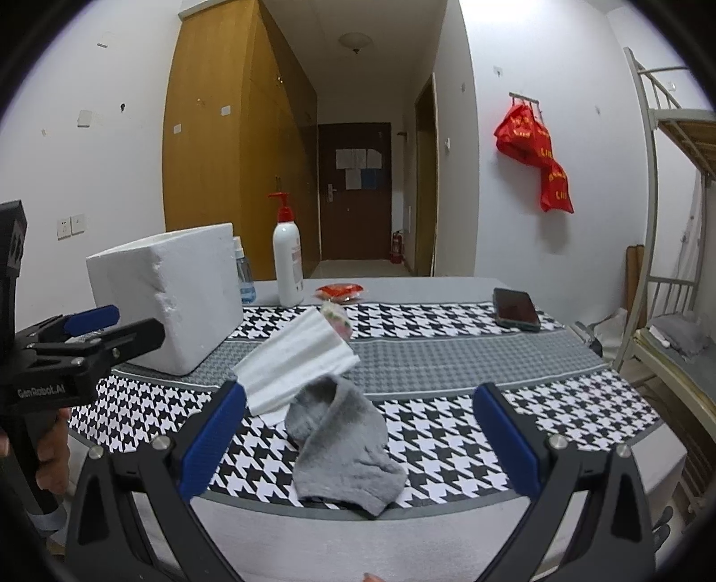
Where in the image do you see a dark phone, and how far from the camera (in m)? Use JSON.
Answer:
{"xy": [515, 309], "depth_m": 0.411}

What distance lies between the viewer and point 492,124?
105.4 centimetres

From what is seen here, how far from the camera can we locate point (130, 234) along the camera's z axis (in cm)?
107.0

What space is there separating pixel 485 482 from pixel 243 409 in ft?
0.570

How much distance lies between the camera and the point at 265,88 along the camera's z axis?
1398 millimetres

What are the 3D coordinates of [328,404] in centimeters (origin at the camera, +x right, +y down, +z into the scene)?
(-2.3, 7.6, 19.9)

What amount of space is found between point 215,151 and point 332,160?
8.483ft

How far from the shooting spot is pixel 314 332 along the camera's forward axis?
270mm

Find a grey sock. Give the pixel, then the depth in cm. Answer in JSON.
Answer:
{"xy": [345, 452], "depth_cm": 18.6}

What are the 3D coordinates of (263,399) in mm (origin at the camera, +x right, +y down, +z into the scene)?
(-91, 91, 242)

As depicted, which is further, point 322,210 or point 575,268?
point 322,210

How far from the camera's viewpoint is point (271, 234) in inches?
74.40

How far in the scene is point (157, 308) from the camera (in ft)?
0.784

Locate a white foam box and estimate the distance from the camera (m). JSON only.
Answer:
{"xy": [170, 296], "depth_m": 0.248}

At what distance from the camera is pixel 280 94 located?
1.709m

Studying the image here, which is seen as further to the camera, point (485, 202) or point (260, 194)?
point (260, 194)

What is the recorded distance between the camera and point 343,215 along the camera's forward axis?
3791 millimetres

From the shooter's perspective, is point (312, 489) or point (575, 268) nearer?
point (312, 489)

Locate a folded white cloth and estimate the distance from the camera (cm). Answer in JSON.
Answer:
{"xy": [296, 358], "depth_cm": 26.2}

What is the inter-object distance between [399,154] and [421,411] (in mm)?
3908

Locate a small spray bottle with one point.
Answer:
[244,273]

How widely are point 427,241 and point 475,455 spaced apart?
2803 millimetres

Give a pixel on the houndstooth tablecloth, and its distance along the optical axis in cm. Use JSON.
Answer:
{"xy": [439, 425], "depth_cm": 21.6}
